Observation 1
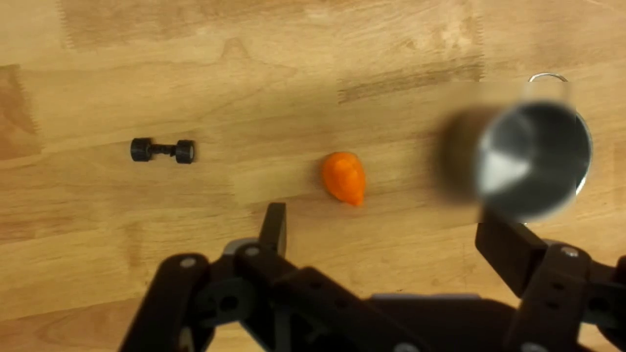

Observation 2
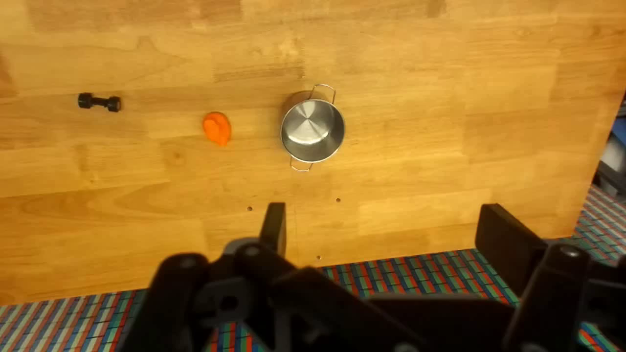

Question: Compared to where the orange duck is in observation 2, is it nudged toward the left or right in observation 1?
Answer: right

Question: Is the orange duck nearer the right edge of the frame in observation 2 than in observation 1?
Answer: no

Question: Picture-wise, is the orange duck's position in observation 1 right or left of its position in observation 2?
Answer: right

